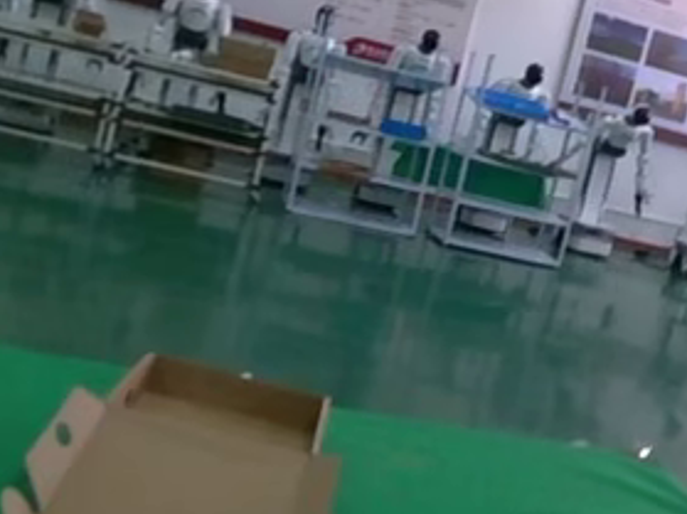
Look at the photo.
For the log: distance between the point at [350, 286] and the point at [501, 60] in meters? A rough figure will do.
3.1m.
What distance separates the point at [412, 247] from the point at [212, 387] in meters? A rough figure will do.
5.0m.
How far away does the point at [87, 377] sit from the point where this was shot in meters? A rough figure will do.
1.3m.
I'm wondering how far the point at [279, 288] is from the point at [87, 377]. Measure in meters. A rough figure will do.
3.3m.
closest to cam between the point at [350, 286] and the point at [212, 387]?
The point at [212, 387].
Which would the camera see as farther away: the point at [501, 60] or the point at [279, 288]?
The point at [501, 60].
